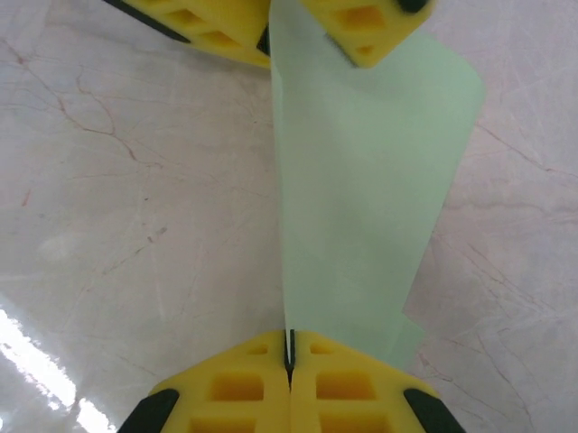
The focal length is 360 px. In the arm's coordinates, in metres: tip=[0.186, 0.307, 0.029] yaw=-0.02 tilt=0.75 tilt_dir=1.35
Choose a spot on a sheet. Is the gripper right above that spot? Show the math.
Sheet: pixel (361, 179)
Spot straight below the gripper: (278, 345)
Error right in the picture ~ 0.030 m
Error up in the picture ~ 0.057 m
Picture right, in the arm's axes = (cos(yaw), sin(yaw)) = (cos(-0.02), sin(-0.02)) = (1.000, -0.020)
Picture up, in the arm's axes = (-sin(yaw), cos(yaw)) = (0.020, 1.000)
Move = error right * picture right + error up * picture up = 0.030 * (1.000, -0.020) + 0.057 * (0.020, 1.000) = (0.031, 0.056) m
Goal = tip + move = (0.186, 0.307) + (0.031, 0.056) = (0.217, 0.363) m
Distance to move = sqrt(0.031**2 + 0.056**2) = 0.064 m
Lined up (within 0.02 m)? 0.064 >= 0.02, so no
